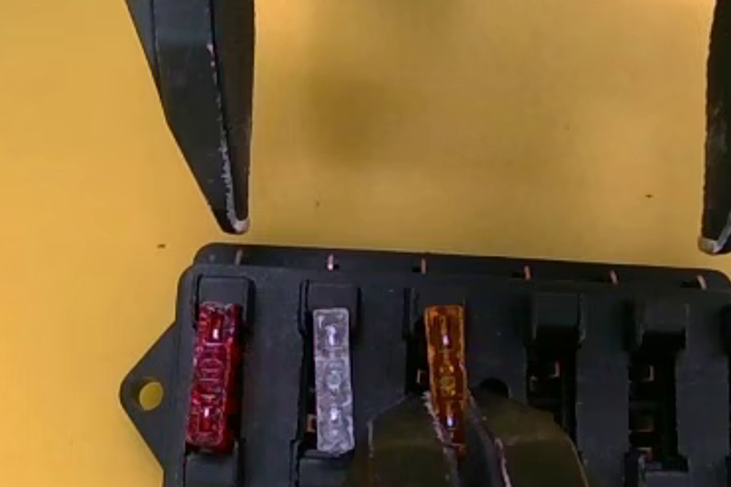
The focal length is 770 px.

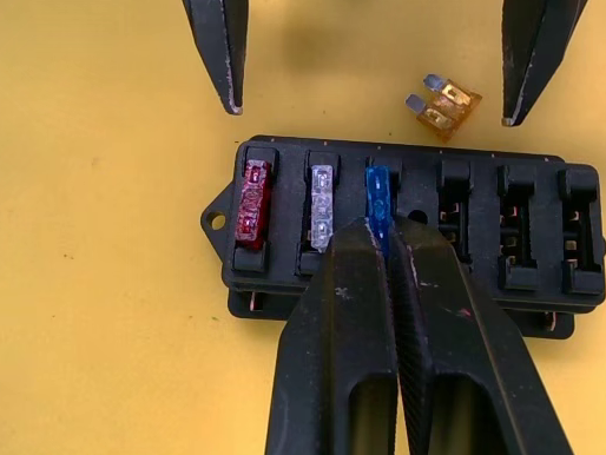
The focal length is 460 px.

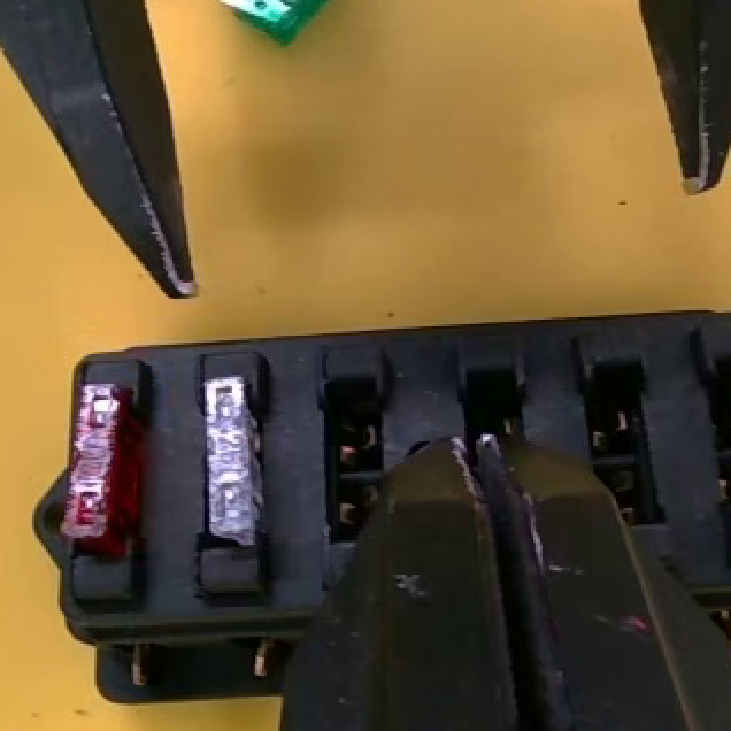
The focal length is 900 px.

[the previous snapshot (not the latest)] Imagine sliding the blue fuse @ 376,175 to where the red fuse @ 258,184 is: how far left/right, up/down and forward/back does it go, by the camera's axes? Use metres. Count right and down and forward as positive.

-0.027, 0.002, 0.000

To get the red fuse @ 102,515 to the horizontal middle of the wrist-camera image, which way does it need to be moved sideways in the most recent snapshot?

right

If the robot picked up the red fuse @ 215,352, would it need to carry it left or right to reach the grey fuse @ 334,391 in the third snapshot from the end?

right

